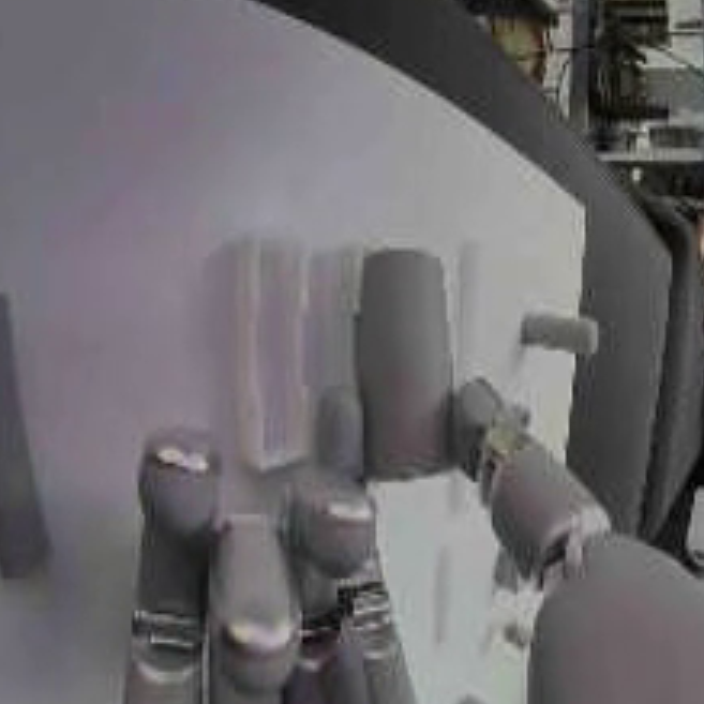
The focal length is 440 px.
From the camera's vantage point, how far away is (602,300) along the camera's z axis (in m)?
0.35

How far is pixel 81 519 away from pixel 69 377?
0.098 ft

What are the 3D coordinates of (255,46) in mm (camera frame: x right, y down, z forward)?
(-32, -79, 132)

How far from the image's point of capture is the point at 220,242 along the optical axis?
0.13m

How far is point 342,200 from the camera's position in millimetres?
155

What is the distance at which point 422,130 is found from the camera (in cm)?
18.0

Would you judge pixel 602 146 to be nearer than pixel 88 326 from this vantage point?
No

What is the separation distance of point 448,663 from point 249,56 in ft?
0.81

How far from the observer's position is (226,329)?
13.0 cm

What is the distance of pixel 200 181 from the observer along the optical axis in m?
0.12

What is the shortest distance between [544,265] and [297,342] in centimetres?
17.9

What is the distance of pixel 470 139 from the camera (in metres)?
0.20

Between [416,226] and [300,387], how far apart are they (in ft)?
0.24

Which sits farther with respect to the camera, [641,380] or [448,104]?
[641,380]

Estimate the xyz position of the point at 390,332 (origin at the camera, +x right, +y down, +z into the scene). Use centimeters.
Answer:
(1.2, -0.5, 13.5)

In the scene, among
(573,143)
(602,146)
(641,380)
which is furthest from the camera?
(602,146)

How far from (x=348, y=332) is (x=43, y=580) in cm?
11.5

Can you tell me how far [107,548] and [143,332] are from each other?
4.8 cm

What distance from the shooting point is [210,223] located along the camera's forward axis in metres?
0.13

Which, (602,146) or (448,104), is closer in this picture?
(448,104)

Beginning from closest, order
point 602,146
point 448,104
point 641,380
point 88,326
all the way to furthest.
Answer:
point 88,326 < point 448,104 < point 641,380 < point 602,146

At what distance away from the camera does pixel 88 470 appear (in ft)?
0.34

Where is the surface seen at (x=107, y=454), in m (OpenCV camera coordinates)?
(-0.067, 0.018, 0.108)
